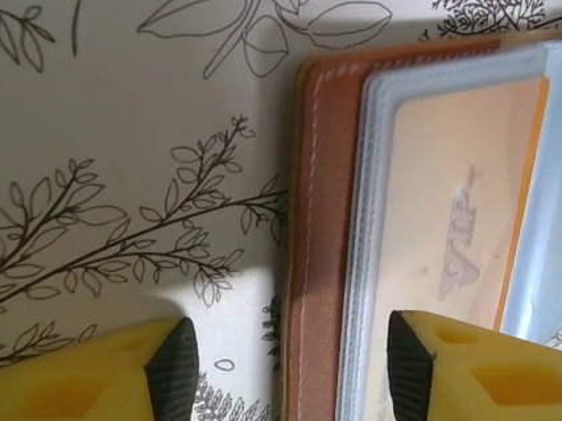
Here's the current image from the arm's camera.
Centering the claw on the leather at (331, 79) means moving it 0.7 centimetres to the right and 4.4 centimetres up.
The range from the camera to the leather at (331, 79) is 8.6 centimetres.
